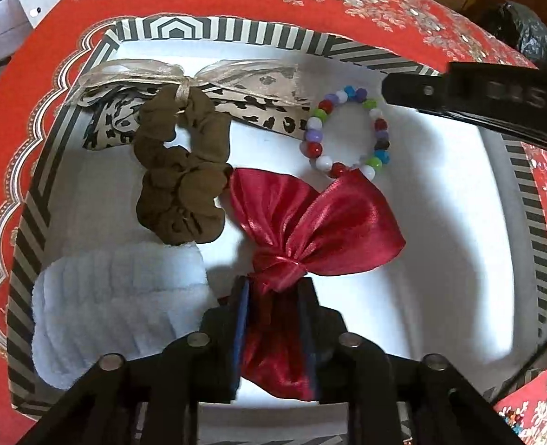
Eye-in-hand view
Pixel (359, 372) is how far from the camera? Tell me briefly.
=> Approximately 64 mm.
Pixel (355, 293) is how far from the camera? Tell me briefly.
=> Approximately 142 mm.
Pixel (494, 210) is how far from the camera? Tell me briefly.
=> Approximately 185 mm.
